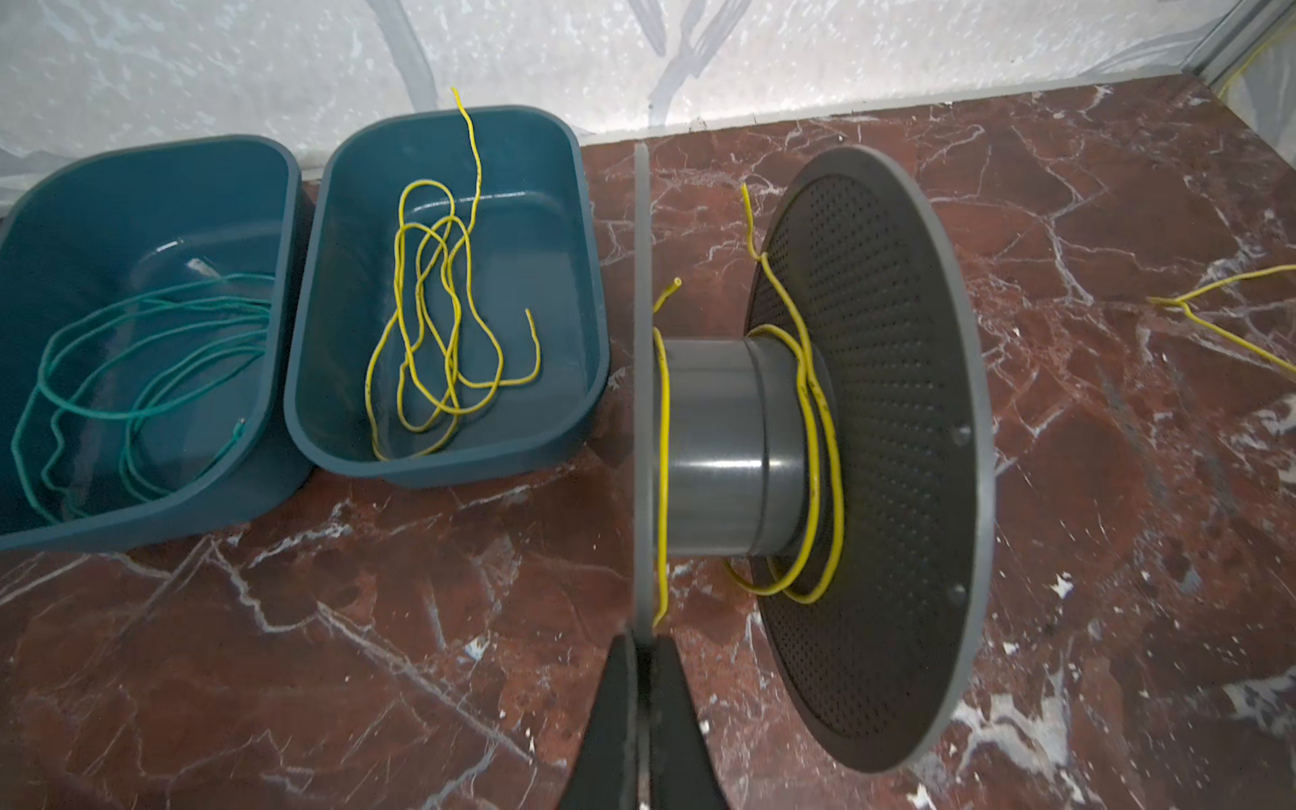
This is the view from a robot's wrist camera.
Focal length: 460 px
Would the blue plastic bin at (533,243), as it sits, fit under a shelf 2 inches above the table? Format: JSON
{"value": false}
